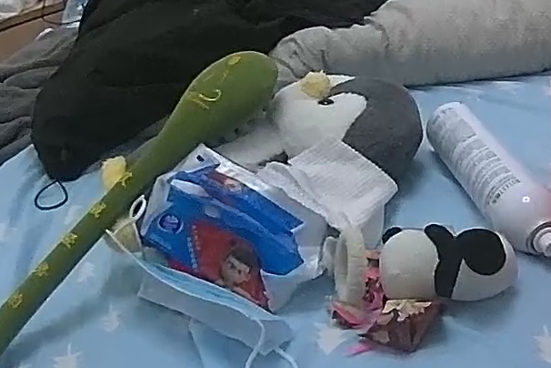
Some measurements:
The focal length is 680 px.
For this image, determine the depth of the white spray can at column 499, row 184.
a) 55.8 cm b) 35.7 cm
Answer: a)
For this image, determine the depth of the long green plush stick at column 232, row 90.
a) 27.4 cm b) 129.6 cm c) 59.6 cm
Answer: c)
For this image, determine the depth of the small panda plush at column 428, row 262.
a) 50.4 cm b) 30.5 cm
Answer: a)
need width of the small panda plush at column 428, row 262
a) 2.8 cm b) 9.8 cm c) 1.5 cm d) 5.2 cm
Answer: d)
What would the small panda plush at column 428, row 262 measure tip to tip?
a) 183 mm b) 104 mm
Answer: b)
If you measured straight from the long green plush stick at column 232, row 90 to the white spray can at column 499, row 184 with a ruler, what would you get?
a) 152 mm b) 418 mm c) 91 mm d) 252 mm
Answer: d)
